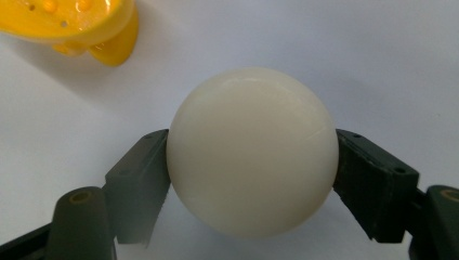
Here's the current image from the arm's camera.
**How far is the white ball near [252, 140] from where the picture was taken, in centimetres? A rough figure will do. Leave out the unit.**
7

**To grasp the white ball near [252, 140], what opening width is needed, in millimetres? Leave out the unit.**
58

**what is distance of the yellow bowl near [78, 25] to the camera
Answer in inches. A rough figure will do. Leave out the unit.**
4

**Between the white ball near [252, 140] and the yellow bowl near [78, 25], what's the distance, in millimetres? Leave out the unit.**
95

